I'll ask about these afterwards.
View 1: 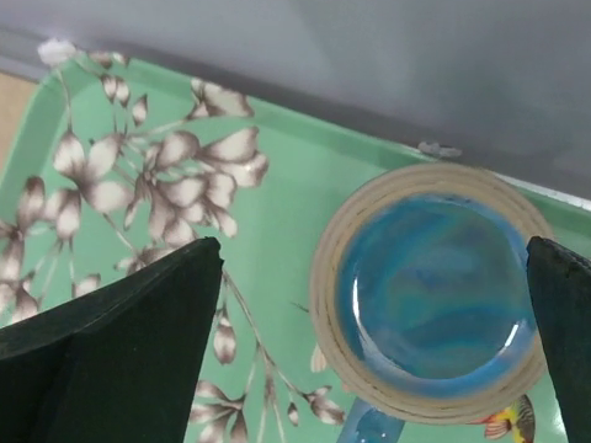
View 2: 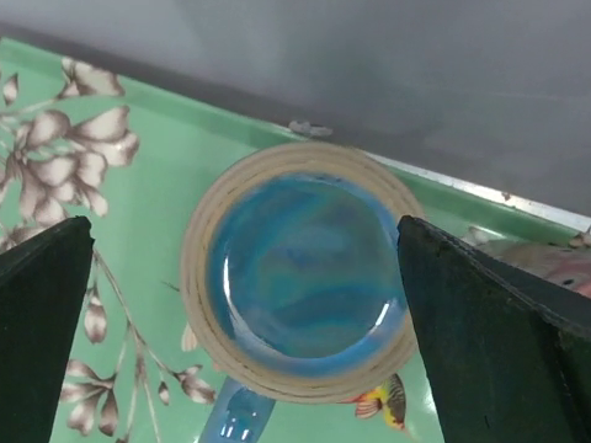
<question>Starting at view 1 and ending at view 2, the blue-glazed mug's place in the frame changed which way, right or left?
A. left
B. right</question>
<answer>A.</answer>
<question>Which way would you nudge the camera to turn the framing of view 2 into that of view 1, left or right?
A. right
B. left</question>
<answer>B.</answer>
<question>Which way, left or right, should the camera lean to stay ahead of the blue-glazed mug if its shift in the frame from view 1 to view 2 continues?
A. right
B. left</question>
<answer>B.</answer>
